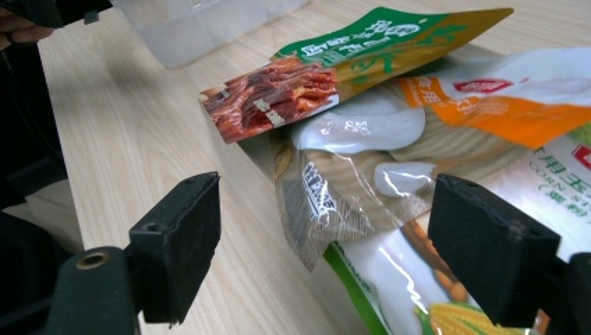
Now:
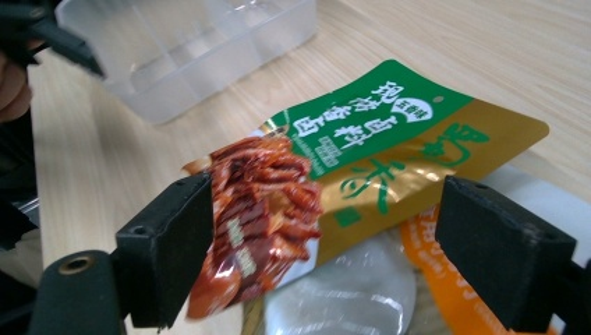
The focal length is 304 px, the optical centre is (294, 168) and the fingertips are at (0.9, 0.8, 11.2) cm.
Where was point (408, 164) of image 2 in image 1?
[405, 50]
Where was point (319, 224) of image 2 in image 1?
[336, 88]
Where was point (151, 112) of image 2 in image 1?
[167, 54]
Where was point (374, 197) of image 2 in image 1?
[380, 66]
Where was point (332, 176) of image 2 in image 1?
[342, 64]
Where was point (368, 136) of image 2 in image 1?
[367, 47]
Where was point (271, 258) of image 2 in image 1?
[298, 111]
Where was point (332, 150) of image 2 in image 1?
[338, 56]
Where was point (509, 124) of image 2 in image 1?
[482, 16]
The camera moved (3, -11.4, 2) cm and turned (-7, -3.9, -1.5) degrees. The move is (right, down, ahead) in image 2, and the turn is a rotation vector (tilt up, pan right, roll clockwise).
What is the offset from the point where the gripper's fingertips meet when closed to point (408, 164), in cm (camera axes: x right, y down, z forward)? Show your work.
In image 1: (405, 50)
Lens distortion: small
With the camera's turn undone = (405, 50) rotated by (7, 3.9, 1.5) degrees = (440, 4)
Disparity in y = 4 - 164 = -160 px
Pixels from centre = 4 - 168 = -164 px
Depth = (focal length * move down - pixels from centre * move ahead) / disparity = (304 * (-11.4) - (-164) * 2) / (-160) = (-3465.6 - (-328)) / (-160) = -3137.6 / (-160) = 19.6 cm
Right of the camera = (x - centre x) * depth / focal length = (408 - 294) * 19.6 / 304 = 7.4 cm
Down from the camera = (y - centre y) * depth / focal length = (164 - 168) * 19.6 / 304 = -0.3 cm
From the fingertips = (right, down, depth) - fingertips = (7.4, -0.3, 19.6) - (0.9, 0.8, 11.2) = (6.5, -1.1, 8.4) cm
Between the fingers? no
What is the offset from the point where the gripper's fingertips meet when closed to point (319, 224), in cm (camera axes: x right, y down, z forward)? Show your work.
In image 1: (336, 88)
Lens distortion: small
With the camera's turn undone = (336, 88) rotated by (7, 3.9, 1.5) degrees = (362, 47)
Disparity in y = 47 - 224 = -177 px
Pixels from centre = 47 - 168 = -121 px
Depth = (focal length * move down - pixels from centre * move ahead) / disparity = (304 * (-11.4) - (-121) * 2) / (-177) = (-3465.6 - (-242)) / (-177) = -3223.6 / (-177) = 18.2 cm
Right of the camera = (x - centre x) * depth / focal length = (319 - 294) * 18.2 / 304 = 1.5 cm
Down from the camera = (y - centre y) * depth / focal length = (224 - 168) * 18.2 / 304 = 3.4 cm
From the fingertips = (right, down, depth) - fingertips = (1.5, 3.4, 18.2) - (0.9, 0.8, 11.2) = (0.6, 2.6, 7.0) cm
Between the fingers? no
